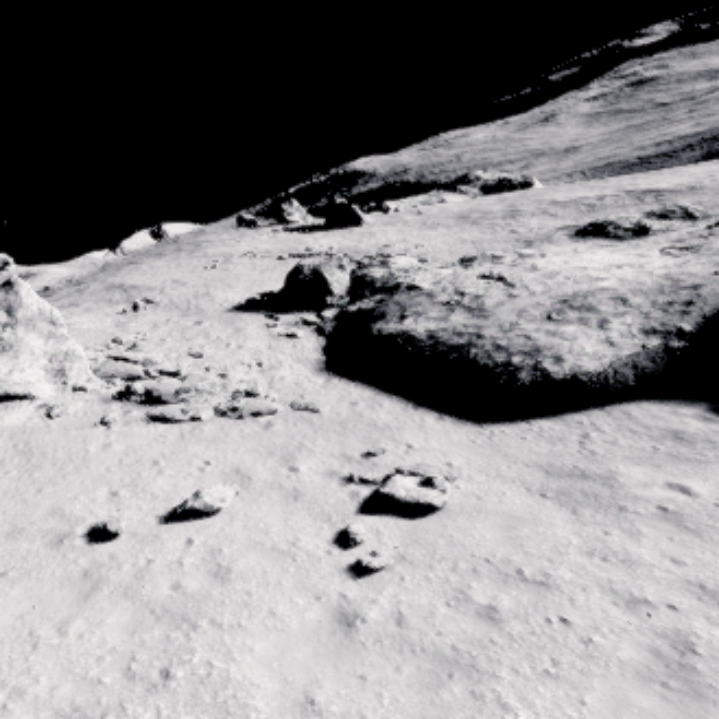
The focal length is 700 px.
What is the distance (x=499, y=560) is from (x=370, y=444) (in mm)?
5967

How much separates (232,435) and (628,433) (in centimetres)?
920

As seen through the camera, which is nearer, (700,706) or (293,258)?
(700,706)

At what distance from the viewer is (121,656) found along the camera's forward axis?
29.2 ft

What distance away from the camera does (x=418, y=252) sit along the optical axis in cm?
4502

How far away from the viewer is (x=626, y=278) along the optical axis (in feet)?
75.7

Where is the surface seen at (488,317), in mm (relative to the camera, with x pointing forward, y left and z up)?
(21709, -3986, 1194)

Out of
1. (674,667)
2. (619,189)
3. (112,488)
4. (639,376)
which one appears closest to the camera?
(674,667)

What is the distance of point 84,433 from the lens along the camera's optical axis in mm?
16931

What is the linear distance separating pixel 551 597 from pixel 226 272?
35330 millimetres

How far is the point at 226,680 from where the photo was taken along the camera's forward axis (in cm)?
835

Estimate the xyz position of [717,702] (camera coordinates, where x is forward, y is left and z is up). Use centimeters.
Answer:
(698, -378, -363)

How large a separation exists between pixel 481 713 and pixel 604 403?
1171cm

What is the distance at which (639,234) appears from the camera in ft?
112

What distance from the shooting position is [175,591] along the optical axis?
1036cm

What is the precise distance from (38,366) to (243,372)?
225 inches

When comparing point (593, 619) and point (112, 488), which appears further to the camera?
point (112, 488)

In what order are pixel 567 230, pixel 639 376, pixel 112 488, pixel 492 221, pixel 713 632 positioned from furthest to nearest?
pixel 492 221
pixel 567 230
pixel 639 376
pixel 112 488
pixel 713 632

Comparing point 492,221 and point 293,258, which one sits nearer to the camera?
point 293,258

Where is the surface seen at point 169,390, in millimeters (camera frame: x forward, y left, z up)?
(19162, 5170, -909)

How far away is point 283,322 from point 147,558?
18033 millimetres

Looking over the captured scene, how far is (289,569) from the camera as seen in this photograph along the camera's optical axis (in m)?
10.8

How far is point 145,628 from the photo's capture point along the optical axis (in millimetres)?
9488
